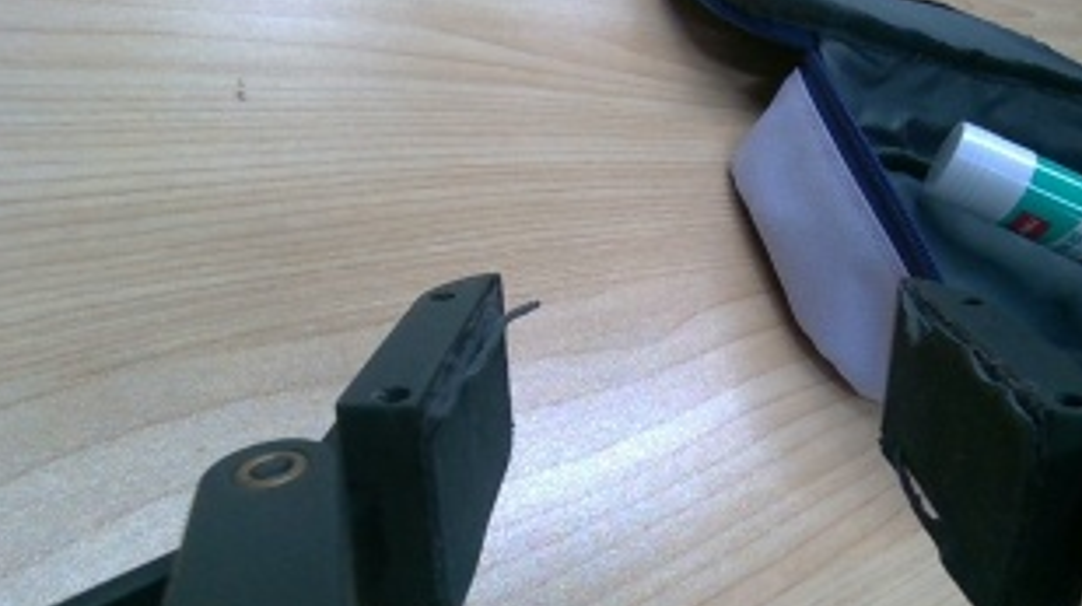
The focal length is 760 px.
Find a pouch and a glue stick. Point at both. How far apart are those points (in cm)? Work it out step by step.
Pouch: at (912, 68), depth ≈ 26.9 cm
Glue stick: at (992, 180), depth ≈ 24.2 cm
Offset across the image ≈ 4.9 cm
Depth offset = 26.9 − 24.2 = 2.7 cm
Straight-line distance = √(offset across the image² + depth offset²) = √(4.9² + 2.7²) = 5.6 cm
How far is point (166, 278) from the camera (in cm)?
14.5
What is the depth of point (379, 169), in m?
0.18
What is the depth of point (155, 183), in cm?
15.5
